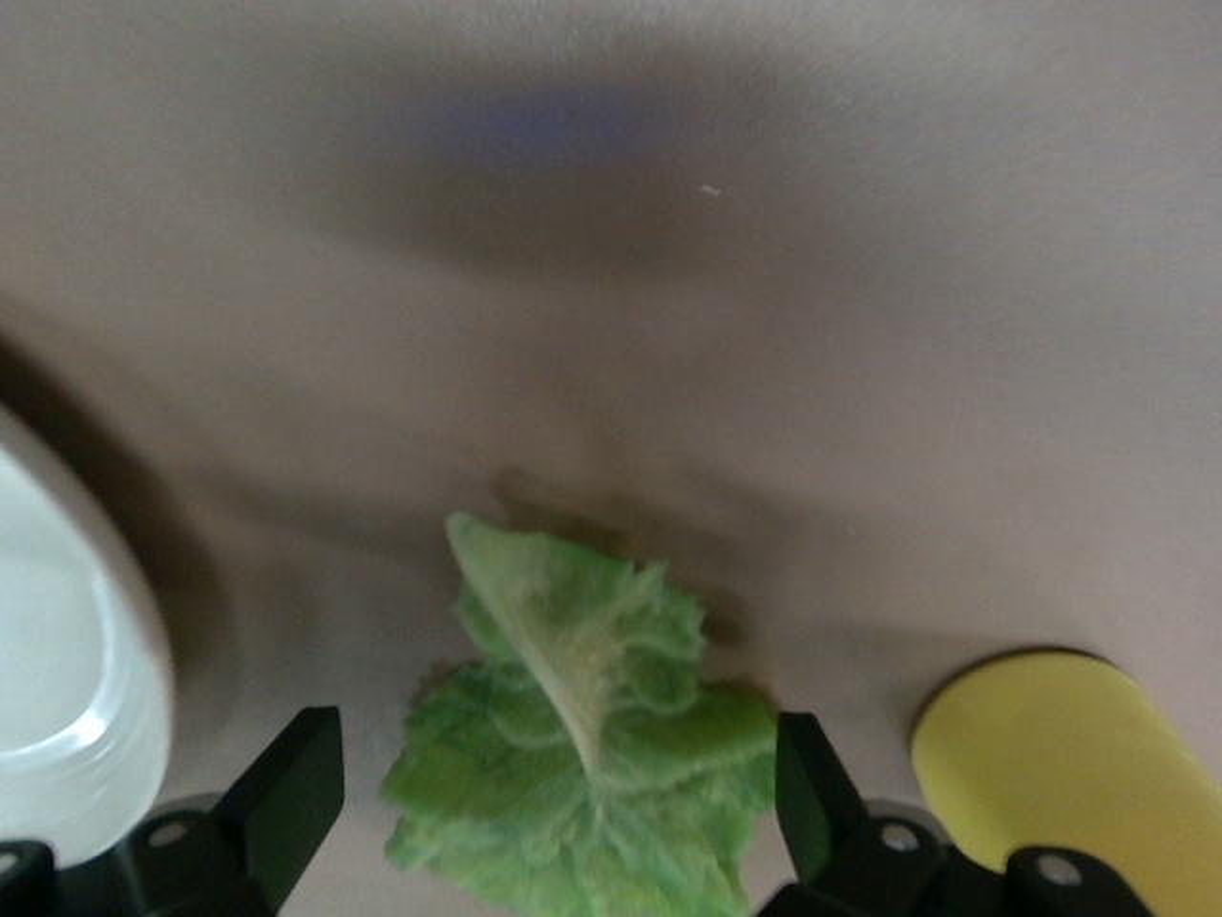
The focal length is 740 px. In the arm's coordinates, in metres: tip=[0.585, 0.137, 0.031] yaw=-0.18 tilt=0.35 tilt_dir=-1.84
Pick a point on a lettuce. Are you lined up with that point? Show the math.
Lettuce: at (569, 778)
Going straight down, the gripper lands at: (571, 688)
Gap right in the image ~ -0.002 m
Gap up in the image ~ -0.038 m
Image right, in the arm's axes = (cos(yaw), sin(yaw)) = (cos(-0.18), sin(-0.18)) = (0.984, -0.179)
Image up, in the arm's axes = (-sin(yaw), cos(yaw)) = (0.179, 0.984)
Move = gap right * image right + gap up * image up = -0.002 * (0.984, -0.179) + (-0.038) * (0.179, 0.984) = (-0.009, -0.037) m
Goal = tip + move = (0.585, 0.137) + (-0.009, -0.037) = (0.576, 0.100) m
Length of the move = sqrt((-0.009)**2 + (-0.037)**2) = 0.038 m
Lined up (within 0.02 m)? 0.038 >= 0.02, so no
